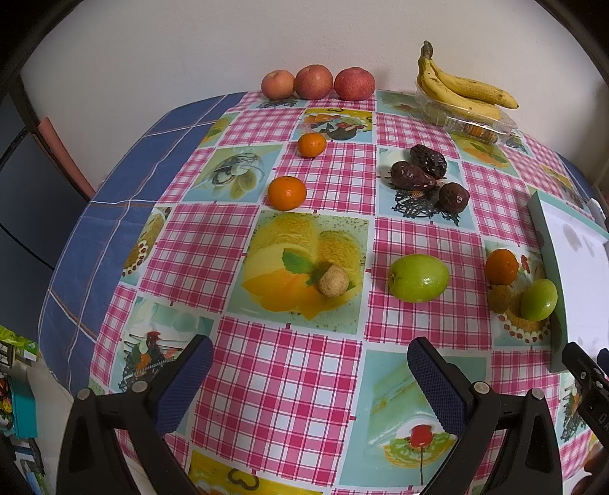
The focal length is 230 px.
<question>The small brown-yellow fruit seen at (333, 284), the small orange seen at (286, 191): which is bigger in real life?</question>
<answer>the small orange</answer>
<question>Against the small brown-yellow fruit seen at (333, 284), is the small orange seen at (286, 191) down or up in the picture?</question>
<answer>up</answer>
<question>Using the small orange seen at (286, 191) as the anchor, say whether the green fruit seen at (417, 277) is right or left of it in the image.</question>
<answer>right</answer>
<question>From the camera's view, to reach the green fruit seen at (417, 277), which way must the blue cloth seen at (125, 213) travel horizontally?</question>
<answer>right</answer>
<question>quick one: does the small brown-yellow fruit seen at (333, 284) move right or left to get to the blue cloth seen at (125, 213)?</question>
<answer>left</answer>
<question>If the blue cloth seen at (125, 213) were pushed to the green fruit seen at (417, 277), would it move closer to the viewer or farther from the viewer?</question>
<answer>closer</answer>
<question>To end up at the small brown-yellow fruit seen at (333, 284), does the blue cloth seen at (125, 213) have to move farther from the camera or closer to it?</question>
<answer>closer</answer>
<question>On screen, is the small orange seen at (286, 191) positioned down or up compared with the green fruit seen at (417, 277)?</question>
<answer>up</answer>
